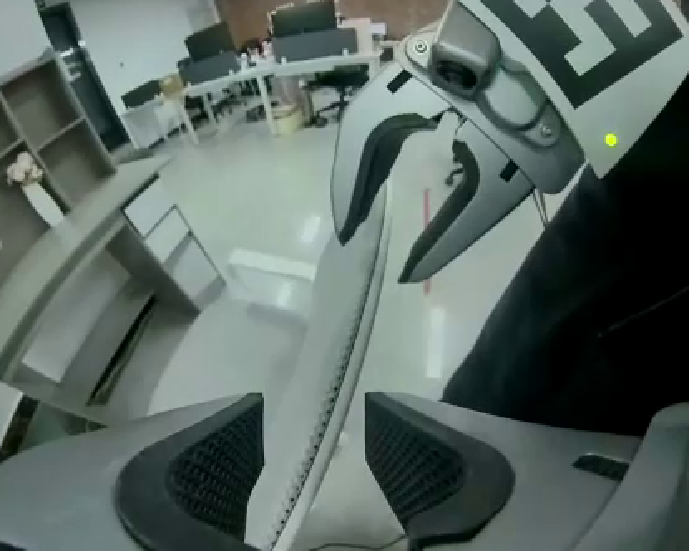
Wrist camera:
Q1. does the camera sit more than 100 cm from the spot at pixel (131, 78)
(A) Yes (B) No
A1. (A)

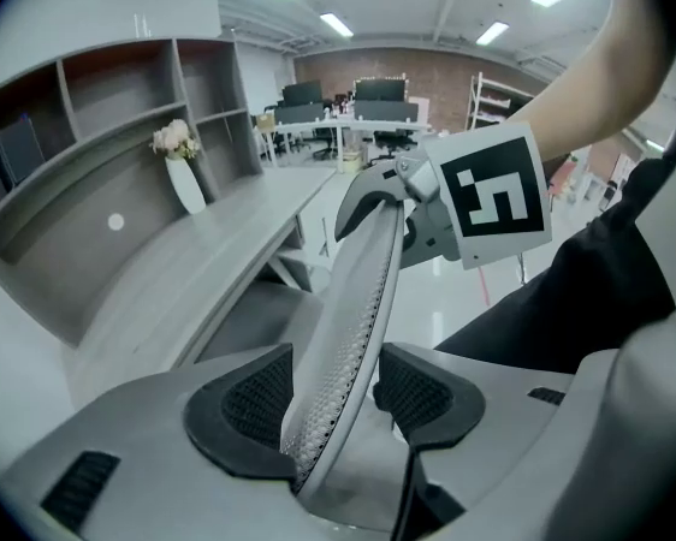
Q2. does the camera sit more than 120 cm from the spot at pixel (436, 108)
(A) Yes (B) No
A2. (A)

